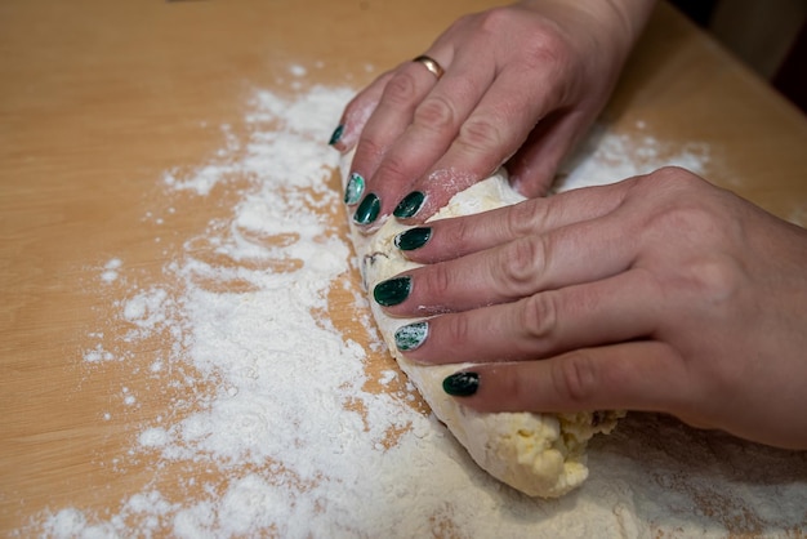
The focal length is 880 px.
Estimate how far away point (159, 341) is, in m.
0.471
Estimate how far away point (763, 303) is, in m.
0.381
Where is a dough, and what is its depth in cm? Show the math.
Pixel: (484, 435)
Opposite edges: (350, 156), (553, 497)
Span in pixels = sqrt((553 - 350)**2 + (497 - 156)**2) = 397 px
Physical span ~ 18.5 cm
Depth = focal length * physical span / span in pixels = 880 * 18.5 / 397 = 41.0 cm
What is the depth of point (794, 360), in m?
0.379
